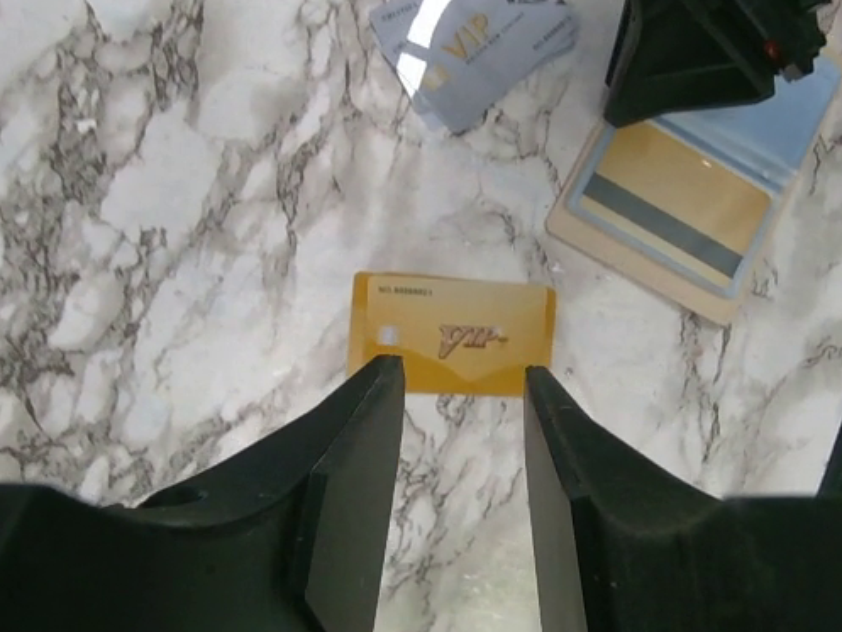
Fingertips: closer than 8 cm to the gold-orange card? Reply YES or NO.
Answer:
NO
